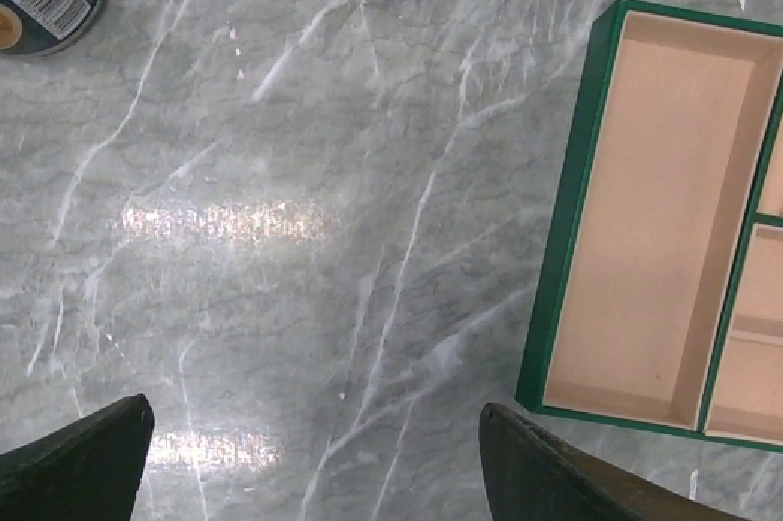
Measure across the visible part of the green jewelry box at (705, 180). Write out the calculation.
Actual span: about 15.5 cm
Endpoints: (664, 432), (733, 18)
Apparent span = sqrt((733 - 664)^2 + (432 - 18)^2) = 420 px
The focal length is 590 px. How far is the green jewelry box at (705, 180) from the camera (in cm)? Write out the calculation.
Distance from the camera = focal length * actual span / apparent span = 590 * 15.5 / 420 = 21.8 cm
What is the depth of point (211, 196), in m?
0.239
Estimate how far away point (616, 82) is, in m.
0.228
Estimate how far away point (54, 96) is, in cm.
23.4
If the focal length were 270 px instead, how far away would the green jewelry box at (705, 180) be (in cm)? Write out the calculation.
Distance from the camera = focal length * actual span / apparent span = 270 * 15.5 / 420 = 10.0 cm
